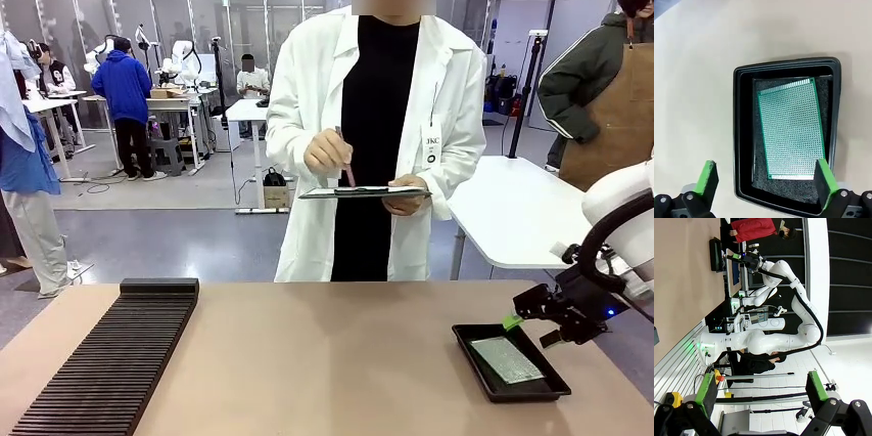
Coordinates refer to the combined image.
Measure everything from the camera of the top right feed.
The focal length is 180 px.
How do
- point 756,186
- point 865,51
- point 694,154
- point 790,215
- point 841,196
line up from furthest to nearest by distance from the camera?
point 694,154 → point 756,186 → point 790,215 → point 865,51 → point 841,196

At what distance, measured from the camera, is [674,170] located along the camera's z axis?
38.1 cm

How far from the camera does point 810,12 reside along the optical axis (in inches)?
7.85

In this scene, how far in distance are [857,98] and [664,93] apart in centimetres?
42.2

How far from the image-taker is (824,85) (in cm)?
19.2

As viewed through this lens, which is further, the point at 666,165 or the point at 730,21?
the point at 666,165

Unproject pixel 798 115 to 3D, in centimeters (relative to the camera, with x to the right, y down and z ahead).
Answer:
(4.3, 0.7, 20.7)

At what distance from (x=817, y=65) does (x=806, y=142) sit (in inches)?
3.55

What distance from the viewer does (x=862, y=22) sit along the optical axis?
0.545 feet

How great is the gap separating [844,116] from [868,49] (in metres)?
0.083

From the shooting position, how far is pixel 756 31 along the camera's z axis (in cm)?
24.5

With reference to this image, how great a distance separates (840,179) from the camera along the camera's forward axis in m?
0.185

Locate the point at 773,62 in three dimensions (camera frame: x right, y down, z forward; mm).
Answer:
(13, -56, 204)

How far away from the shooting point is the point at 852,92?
0.179m

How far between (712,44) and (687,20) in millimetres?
134

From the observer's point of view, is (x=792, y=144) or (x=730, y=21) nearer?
(x=792, y=144)

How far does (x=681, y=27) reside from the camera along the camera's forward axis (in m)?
0.357
